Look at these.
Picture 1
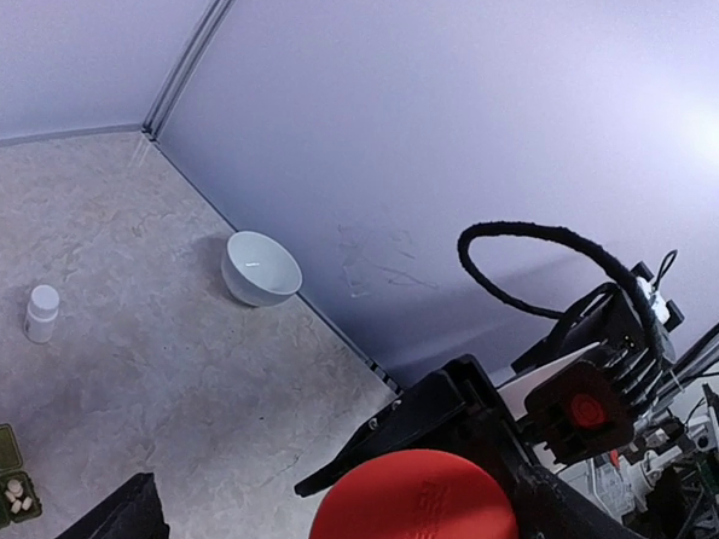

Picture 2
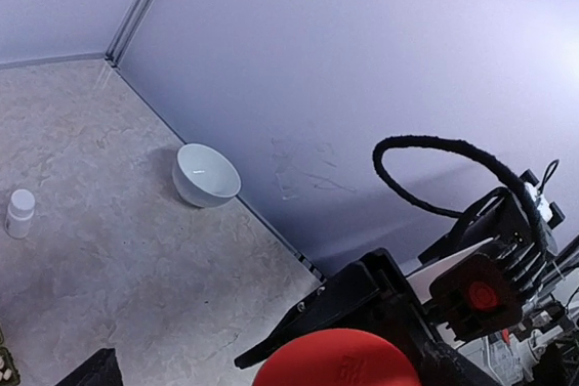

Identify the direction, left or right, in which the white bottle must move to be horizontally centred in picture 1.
Right.
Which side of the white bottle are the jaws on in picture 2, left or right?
Right.
